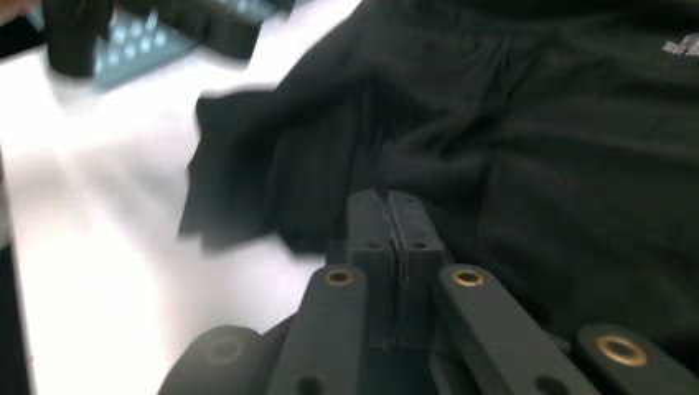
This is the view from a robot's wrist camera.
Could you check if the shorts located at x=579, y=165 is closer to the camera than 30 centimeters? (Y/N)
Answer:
Y.
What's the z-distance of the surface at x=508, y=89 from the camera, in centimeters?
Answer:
24.9 centimeters, roughly.
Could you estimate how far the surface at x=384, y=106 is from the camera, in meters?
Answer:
Maybe 0.223 meters.
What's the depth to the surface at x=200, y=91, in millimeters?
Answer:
Somewhere near 312 millimeters.
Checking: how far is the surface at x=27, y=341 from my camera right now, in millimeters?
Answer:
The depth is 182 millimeters.
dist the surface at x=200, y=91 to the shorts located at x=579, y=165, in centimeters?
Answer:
It comes to 29.2 centimeters.
